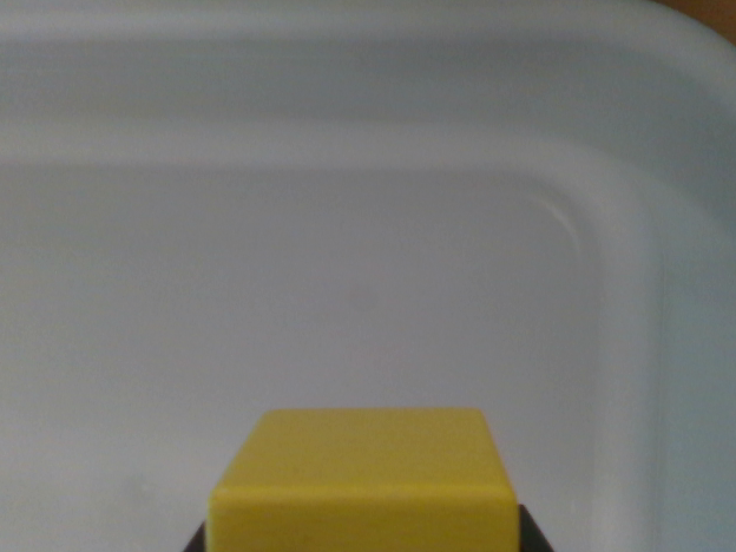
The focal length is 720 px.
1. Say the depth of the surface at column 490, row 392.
~366 mm.
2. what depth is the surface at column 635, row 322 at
~356 mm.
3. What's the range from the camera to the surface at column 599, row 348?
~360 mm.
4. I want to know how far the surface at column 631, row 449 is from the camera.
~361 mm.
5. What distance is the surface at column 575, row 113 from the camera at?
~351 mm.
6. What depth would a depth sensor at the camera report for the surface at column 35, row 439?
~387 mm.
